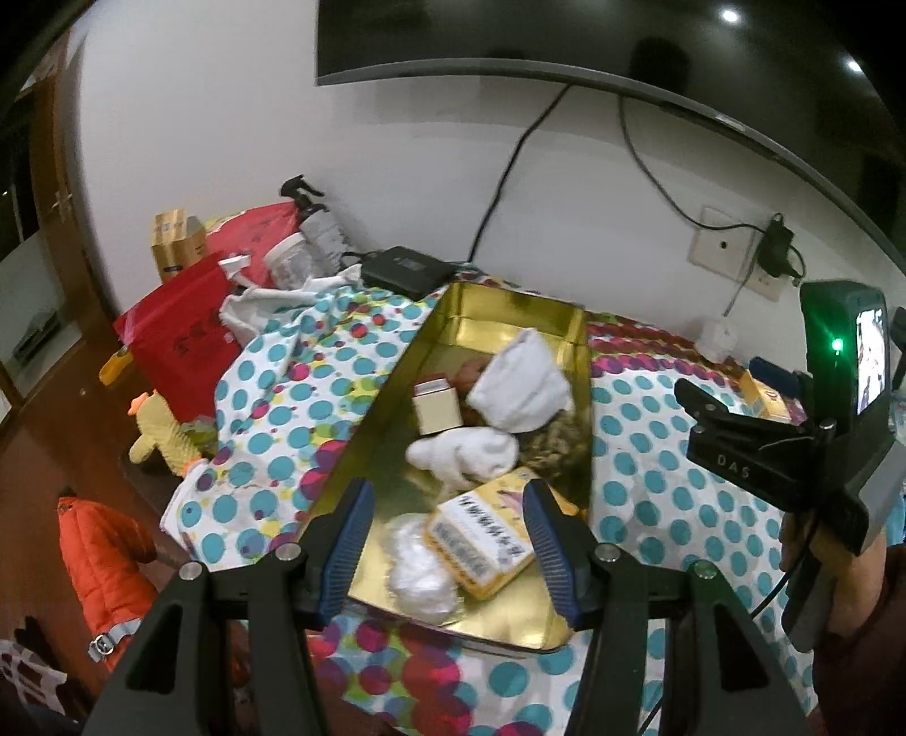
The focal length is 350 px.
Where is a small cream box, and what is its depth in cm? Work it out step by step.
Position in the image: (436, 408)
Opposite edges: (431, 380), (441, 432)
Apparent size = sqrt((441 - 431)**2 + (432 - 380)**2) = 53 px
Real size ~ 3.8 cm
Distance = focal length * real size / apparent size = 350 * 3.8 / 53 = 25.1 cm
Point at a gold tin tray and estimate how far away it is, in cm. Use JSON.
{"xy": [453, 317], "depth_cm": 40.6}
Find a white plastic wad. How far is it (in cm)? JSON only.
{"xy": [419, 572], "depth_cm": 17.1}
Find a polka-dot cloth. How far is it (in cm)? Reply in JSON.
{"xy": [652, 510], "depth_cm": 23.9}
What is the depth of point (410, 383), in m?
0.320
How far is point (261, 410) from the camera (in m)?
0.300
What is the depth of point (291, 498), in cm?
23.8
